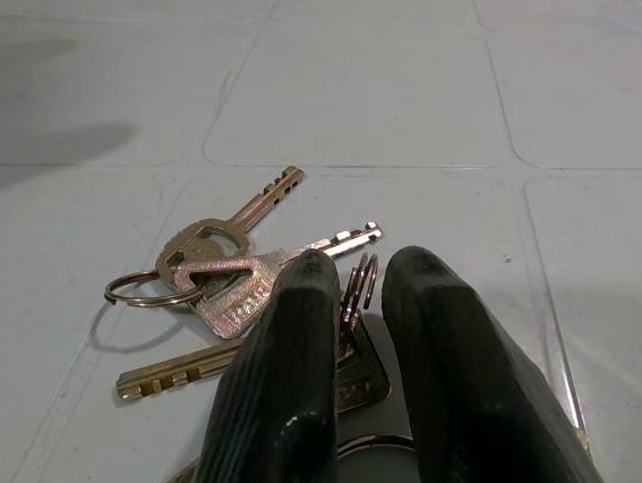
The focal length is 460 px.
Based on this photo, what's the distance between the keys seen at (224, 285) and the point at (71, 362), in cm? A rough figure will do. 4 centimeters
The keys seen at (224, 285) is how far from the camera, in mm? 114 millimeters
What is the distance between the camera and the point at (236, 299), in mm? 111 millimeters
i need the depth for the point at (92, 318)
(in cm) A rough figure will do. 11 centimeters
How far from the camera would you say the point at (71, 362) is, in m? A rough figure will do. 0.10 meters
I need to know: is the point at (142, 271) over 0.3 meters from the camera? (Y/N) N
